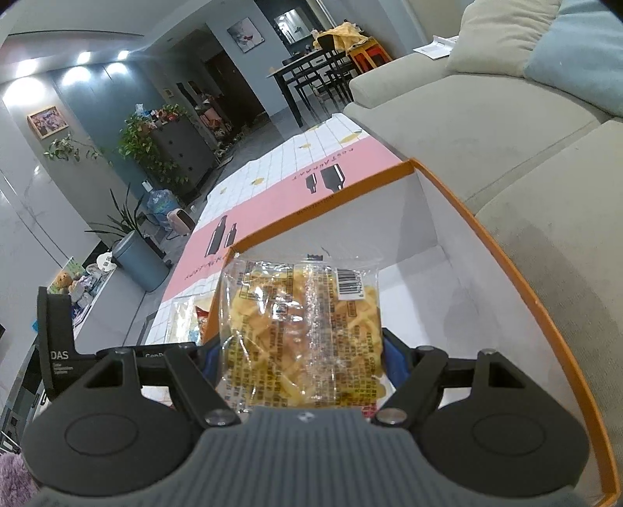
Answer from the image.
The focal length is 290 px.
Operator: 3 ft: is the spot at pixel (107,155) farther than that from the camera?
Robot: Yes.
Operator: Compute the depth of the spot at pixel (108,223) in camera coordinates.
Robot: 6.8 ft.
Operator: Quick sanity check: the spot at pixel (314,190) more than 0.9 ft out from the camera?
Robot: Yes.
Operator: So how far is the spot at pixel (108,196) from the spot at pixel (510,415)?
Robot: 9.5 ft.
